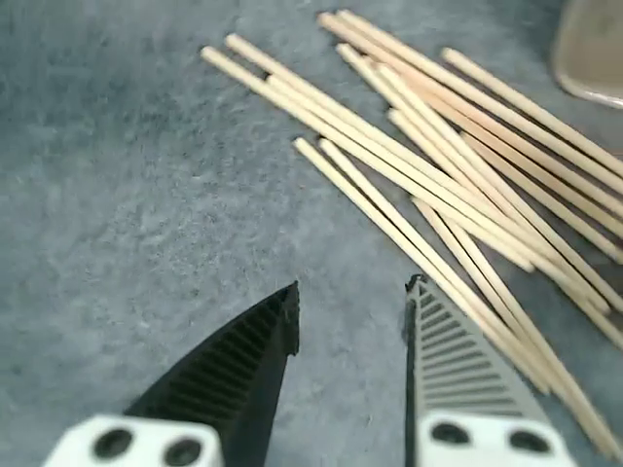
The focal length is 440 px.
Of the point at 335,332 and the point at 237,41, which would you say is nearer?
the point at 237,41

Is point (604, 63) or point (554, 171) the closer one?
point (604, 63)

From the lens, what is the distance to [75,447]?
0.07 meters

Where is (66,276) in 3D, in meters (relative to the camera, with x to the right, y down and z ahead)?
(-0.132, 0.024, 0.239)

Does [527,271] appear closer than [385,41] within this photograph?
No

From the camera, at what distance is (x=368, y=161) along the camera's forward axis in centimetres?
22.0

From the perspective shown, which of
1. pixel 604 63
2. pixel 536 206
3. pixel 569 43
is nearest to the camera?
pixel 604 63

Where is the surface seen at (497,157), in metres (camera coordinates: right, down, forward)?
(0.093, -0.038, 0.221)

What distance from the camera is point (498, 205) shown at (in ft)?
0.73

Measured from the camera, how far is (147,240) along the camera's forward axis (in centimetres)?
23.4

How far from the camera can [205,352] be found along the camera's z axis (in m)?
0.10

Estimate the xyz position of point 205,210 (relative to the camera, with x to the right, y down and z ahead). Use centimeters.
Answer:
(-5.5, -1.1, 23.0)

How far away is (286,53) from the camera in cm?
21.4

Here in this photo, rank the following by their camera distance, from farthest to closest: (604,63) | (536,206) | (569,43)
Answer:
(536,206), (569,43), (604,63)

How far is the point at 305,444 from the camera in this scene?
25.7cm

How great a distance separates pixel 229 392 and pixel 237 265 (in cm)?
14.7

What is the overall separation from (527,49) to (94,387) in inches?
11.48

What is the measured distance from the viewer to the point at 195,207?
0.23 meters

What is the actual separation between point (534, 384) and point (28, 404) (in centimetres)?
28.8

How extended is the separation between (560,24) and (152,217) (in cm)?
22.3

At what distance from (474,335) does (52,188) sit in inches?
8.64

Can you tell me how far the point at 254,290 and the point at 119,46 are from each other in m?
0.14

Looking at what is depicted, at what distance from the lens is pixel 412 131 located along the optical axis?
21.6 cm
